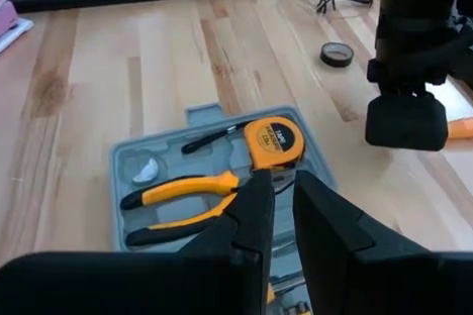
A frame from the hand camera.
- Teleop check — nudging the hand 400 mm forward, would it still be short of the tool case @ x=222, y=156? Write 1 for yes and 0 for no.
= 0
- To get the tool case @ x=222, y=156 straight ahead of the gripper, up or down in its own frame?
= down
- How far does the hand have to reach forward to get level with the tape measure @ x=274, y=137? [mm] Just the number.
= 225
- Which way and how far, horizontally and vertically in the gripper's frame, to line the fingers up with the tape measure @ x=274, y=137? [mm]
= 2 to the right; 70 down
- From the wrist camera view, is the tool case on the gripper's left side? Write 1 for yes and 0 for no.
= 1
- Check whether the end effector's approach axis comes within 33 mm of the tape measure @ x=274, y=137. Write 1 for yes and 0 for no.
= 0
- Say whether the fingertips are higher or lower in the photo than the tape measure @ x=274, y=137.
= lower
